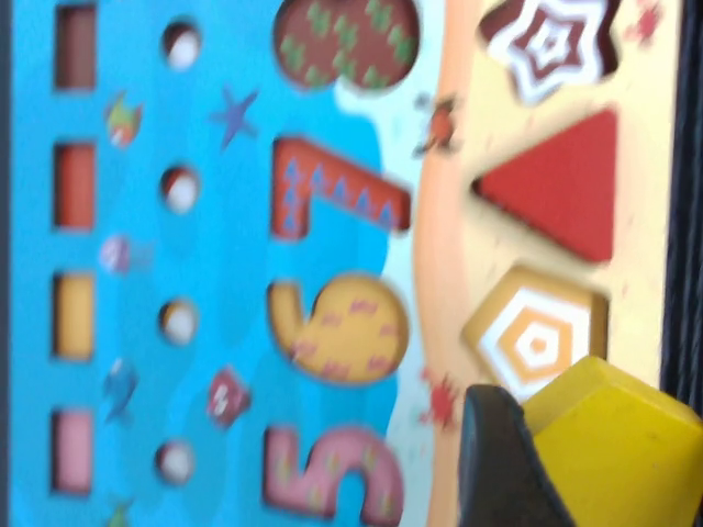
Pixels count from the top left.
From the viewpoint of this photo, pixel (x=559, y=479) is 12.0 cm away.
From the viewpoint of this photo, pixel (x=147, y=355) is 19.0 cm away.
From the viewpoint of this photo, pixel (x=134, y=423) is 19.1 cm away.
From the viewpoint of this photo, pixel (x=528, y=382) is 16.8 cm away.
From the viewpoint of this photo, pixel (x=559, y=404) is 12.2 cm away.
